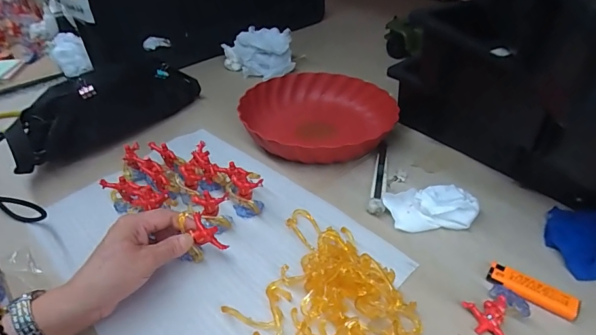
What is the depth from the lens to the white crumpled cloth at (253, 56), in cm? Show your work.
Edges: (223, 63), (295, 63)
Physical size across the line of sight ≈ 15.1 cm
Size in pixels = 295 − 223 = 72 px
Focal length ≈ 380 px
Depth = focal length × physical size / size in pixels = 380 × 15.1 / 72 = 79.7 cm
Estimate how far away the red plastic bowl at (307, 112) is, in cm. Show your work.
Edges: (238, 117), (399, 117)
Physical size across the line of sight ≈ 26.0 cm
Size in pixels = 399 − 238 = 161 px
Depth = focal length × physical size / size in pixels = 380 × 26.0 / 161 = 61.4 cm
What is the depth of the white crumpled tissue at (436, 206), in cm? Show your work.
Edges: (386, 208), (478, 202)
Physical size across the line of sight ≈ 11.4 cm
Size in pixels = √((478 − 386)² + (208 − 202)²) = 92 px
Depth = focal length × physical size / size in pixels = 380 × 11.4 / 92 = 47.1 cm
